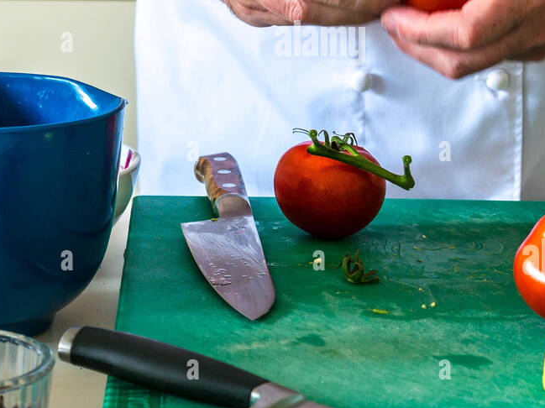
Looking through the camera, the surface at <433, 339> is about 1182 mm away.
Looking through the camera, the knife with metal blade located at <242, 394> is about 1050 mm away.
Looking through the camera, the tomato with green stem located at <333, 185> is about 1333 mm away.
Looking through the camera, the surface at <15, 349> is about 1026 mm away.
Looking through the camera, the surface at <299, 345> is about 1167 mm away.
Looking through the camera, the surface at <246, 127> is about 1646 mm away.
